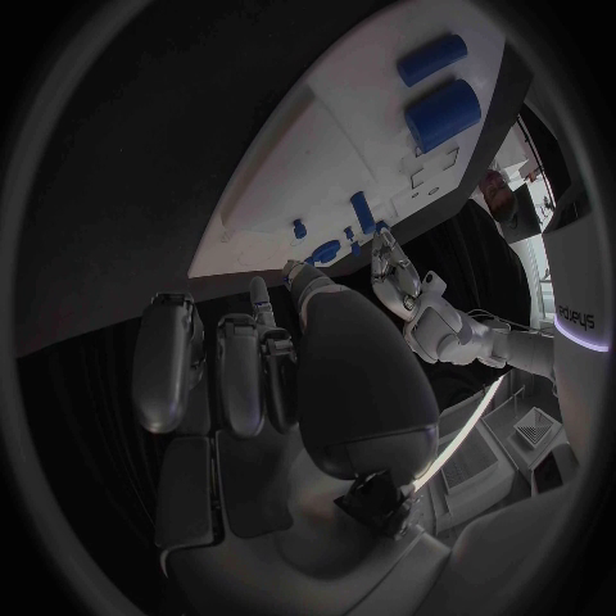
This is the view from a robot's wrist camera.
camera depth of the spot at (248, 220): 13.8 centimeters
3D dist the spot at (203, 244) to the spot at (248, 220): 6.2 centimeters
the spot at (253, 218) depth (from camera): 14.0 centimeters
